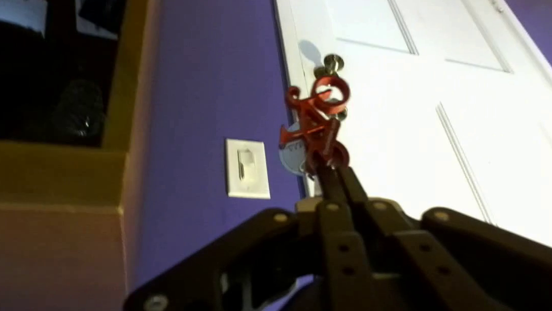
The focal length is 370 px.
Input: Out of the surface at (x=510, y=25) and the surface at (x=494, y=178), which one is the farther away? Tell me briefly.
Output: The surface at (x=510, y=25), by depth.
Input: Report the depth value at the surface at (x=454, y=34). Tell me briefly.
Output: Roughly 124.9 cm.
Input: For my depth test, please say which of the surface at (x=512, y=23) and the surface at (x=111, y=109) is the farther object. Answer in a sentence.
Output: The more distant is the surface at (x=512, y=23).
Input: The surface at (x=84, y=310) is it farther from camera than the surface at (x=240, y=155)?
Output: No
Input: How far apart, point to point, are the surface at (x=240, y=155) and the surface at (x=84, y=310)? Tell me briefly.
Output: Just about 43.7 cm.
Input: How far would I have to move to get from the surface at (x=510, y=25) to the surface at (x=494, y=178) in a straight line? Answer in a sentence.
Output: My estimate is 78.9 cm.
